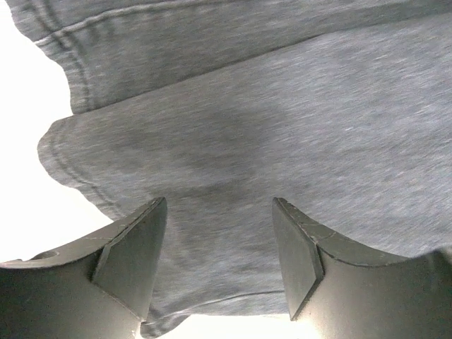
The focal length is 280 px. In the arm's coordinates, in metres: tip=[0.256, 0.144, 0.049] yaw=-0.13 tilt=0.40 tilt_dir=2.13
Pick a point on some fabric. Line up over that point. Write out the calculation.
Fabric: at (332, 123)
Where the gripper would land: (224, 180)
Error right in the image ≈ 0.056 m
Error up in the image ≈ 0.034 m
Image right, in the arm's axes = (cos(yaw), sin(yaw)) = (cos(-0.13), sin(-0.13)) = (0.992, -0.130)
Image up, in the arm's axes = (-sin(yaw), cos(yaw)) = (0.130, 0.992)
Move = error right × image right + error up × image up = 0.056 × (0.992, -0.130) + 0.034 × (0.130, 0.992) = (0.060, 0.026) m
New position = tip + move = (0.256, 0.144) + (0.060, 0.026) = (0.316, 0.170) m
Length of the move = √(0.060² + 0.026²) = 0.065 m
Lined up before the move (within 0.02 m)? 0.065 ≥ 0.02, so no
